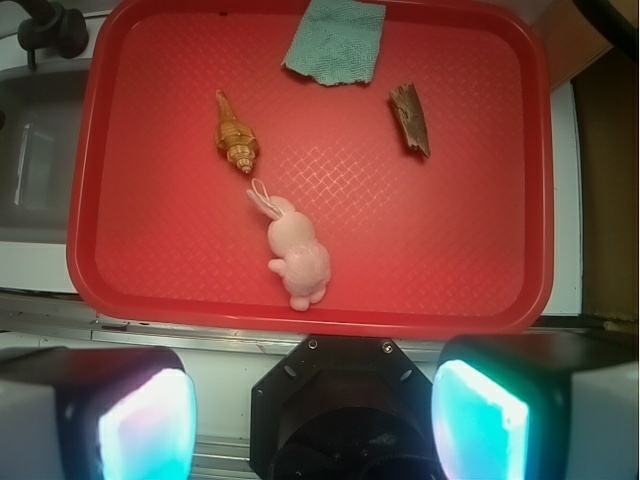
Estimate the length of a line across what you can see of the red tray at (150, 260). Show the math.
Real size: about 40.8 cm
Edges: (75, 169), (551, 169)
Apparent size = 551 - 75 = 476 px
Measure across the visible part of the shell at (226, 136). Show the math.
Real size: about 2.8 cm
Edges: (216, 145), (243, 124)
Apparent size = sqrt((243 - 216)^2 + (145 - 124)^2) = 34 px
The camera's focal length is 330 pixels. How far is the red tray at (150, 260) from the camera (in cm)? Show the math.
Distance from the camera = focal length * real size / apparent size = 330 * 40.8 / 476 = 28.3 cm
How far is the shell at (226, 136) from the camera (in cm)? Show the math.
Distance from the camera = focal length * real size / apparent size = 330 * 2.8 / 34 = 27.2 cm
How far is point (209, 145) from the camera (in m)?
0.284
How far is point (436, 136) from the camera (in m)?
0.282
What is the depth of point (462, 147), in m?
0.281
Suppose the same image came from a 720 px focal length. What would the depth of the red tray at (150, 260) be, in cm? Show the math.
Distance from the camera = focal length * real size / apparent size = 720 * 40.8 / 476 = 61.7 cm
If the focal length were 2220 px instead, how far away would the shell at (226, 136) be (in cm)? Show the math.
Distance from the camera = focal length * real size / apparent size = 2220 * 2.8 / 34 = 182.8 cm
